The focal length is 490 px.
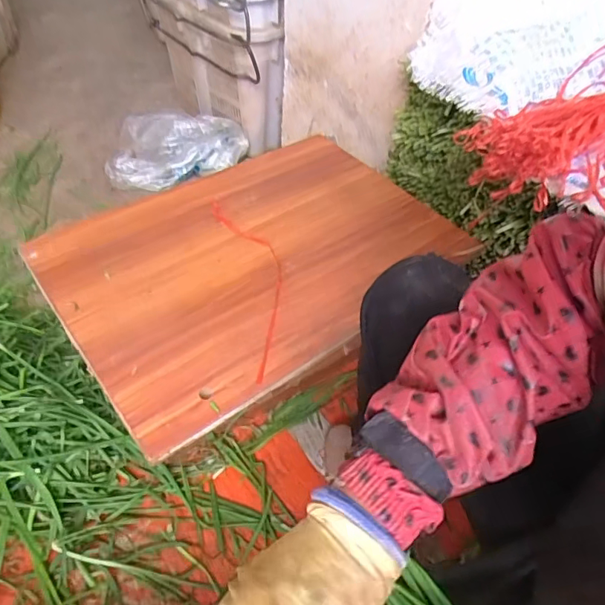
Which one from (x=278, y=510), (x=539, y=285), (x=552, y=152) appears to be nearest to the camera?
(x=539, y=285)

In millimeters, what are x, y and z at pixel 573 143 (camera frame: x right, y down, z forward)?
(380, -223, 684)

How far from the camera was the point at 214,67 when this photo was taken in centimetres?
132.0

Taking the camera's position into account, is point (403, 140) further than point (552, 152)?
Yes

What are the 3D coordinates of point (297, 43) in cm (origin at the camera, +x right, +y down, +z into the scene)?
(-1.1, -60.6, 114.1)

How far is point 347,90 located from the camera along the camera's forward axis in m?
1.068

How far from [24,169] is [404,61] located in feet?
3.661

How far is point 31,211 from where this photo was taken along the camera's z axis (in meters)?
1.263

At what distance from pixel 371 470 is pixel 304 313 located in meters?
0.364

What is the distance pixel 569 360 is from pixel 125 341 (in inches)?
18.78

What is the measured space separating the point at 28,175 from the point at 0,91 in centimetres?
101.0

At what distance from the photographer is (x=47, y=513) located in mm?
707

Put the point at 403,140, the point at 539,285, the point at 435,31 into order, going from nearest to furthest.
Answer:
the point at 539,285 < the point at 435,31 < the point at 403,140

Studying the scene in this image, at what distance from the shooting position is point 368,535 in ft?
0.859

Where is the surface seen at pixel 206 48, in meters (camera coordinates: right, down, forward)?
(-0.251, -0.667, 1.282)

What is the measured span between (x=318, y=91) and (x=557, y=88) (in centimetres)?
54.2

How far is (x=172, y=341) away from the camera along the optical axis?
59.8cm

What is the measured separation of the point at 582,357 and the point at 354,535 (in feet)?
0.550

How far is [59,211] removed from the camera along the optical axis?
4.211ft

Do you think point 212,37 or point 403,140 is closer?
point 403,140

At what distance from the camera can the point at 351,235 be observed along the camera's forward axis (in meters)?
0.747

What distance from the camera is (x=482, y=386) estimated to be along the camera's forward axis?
30.0cm
